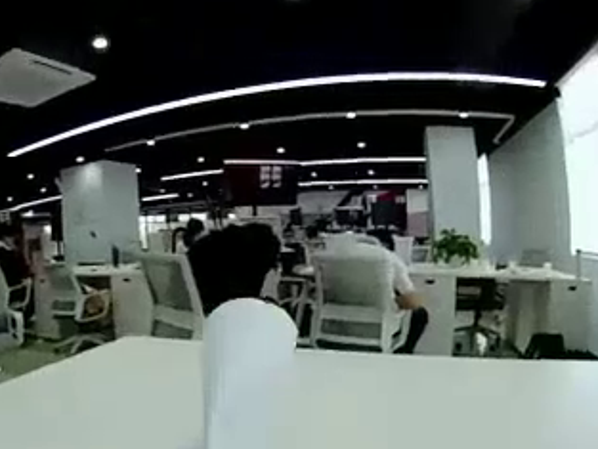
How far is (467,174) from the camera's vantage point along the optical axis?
5.419 metres

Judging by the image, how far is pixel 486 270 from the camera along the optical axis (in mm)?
2932

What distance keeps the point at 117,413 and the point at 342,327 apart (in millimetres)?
1937

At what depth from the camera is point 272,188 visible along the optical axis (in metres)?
3.094

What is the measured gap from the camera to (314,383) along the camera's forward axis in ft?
2.205

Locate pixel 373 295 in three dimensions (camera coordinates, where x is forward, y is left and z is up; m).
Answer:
(2.253, -0.431, -0.385)

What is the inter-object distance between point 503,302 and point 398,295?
194.5 centimetres

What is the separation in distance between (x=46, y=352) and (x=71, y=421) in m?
3.715

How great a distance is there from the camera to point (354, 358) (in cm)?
81.4

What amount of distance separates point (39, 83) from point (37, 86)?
7.8 centimetres

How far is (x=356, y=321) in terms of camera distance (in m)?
2.303

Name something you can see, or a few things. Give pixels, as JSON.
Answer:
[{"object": "single white sheet", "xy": [243, 390]}]

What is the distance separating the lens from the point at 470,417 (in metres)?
0.509

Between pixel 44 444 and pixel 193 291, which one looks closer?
pixel 44 444

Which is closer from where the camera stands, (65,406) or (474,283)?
(65,406)

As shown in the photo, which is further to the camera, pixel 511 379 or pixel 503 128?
pixel 503 128

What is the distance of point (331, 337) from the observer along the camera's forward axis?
7.756 feet

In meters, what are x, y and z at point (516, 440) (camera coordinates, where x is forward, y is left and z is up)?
(0.428, -0.312, -0.258)
